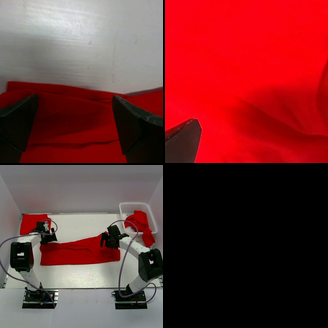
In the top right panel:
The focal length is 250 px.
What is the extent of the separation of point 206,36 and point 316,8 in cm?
8.8

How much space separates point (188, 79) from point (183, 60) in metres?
0.016

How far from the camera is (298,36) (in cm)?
18.4

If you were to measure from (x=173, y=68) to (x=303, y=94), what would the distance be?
0.113m

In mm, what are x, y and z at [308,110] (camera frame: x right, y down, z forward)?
(50, 24, 199)

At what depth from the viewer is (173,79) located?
230 mm

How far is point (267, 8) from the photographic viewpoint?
0.609ft

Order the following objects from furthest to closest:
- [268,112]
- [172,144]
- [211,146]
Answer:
[211,146]
[268,112]
[172,144]

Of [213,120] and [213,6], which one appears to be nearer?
[213,6]

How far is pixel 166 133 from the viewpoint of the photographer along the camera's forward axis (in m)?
0.118

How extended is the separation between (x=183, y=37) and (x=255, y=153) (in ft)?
0.381

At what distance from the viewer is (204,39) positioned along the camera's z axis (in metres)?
0.208

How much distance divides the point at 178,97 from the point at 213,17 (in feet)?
0.264

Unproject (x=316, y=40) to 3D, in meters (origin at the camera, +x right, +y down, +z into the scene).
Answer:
(0.051, -0.030, 0.180)

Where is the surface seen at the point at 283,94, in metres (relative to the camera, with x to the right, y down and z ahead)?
(0.030, 0.010, 0.202)

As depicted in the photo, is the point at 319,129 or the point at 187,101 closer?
the point at 319,129

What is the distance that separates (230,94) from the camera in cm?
21.6

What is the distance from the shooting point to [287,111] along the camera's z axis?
205 mm

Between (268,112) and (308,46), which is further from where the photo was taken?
(268,112)

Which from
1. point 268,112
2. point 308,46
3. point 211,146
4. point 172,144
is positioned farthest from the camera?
point 211,146

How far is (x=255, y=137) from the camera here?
0.720 feet

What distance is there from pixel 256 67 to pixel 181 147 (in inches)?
3.86

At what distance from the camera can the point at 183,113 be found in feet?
0.776
